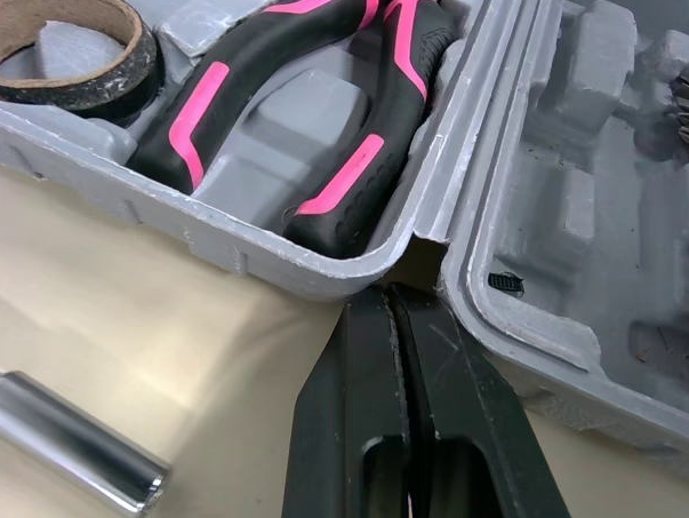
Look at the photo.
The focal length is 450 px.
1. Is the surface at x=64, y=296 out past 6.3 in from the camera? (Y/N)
N.
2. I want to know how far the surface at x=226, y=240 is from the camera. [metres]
Looks like 0.085 m.
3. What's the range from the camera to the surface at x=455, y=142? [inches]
Estimated at 4.1 in.
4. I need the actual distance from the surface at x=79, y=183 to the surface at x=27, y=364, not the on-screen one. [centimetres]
Roughly 3.7 cm.
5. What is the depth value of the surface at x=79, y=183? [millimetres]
Maybe 93 mm.
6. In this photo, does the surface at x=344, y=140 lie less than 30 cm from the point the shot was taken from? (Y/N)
Y.
